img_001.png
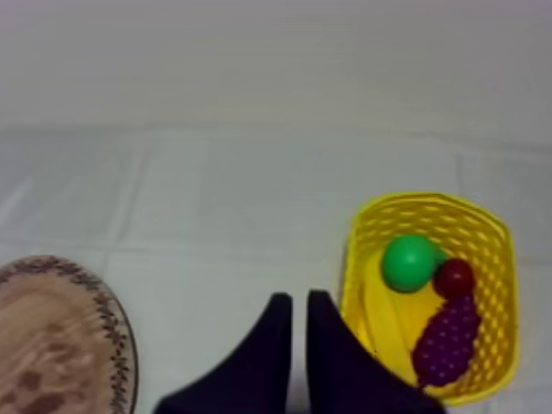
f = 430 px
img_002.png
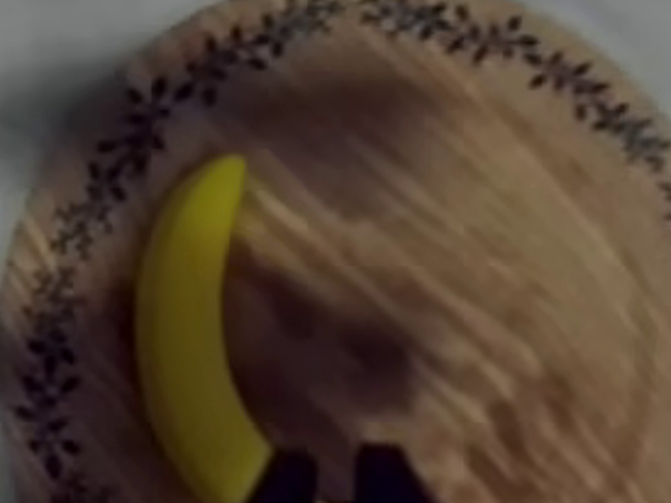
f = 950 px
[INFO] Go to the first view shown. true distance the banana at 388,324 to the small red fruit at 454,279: 3.5 inches
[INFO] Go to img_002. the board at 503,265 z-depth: 14.6 inches
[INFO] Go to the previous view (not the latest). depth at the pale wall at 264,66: 21.2 inches
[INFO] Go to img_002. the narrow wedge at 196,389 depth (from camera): 12.4 inches
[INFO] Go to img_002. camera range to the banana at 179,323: 12.5 inches
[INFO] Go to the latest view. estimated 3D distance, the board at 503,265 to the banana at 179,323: 5.2 inches
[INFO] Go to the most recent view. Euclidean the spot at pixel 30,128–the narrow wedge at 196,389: 4.6 inches
